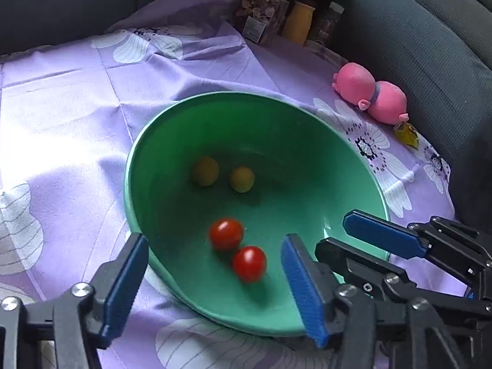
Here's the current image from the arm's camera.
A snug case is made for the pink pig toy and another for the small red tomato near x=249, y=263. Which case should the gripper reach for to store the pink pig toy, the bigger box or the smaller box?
the bigger box
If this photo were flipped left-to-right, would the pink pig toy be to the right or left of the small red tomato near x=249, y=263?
left
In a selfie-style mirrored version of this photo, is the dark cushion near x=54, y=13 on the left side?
no
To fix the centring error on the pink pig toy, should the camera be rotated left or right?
right
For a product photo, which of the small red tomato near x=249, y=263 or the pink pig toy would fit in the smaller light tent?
the small red tomato
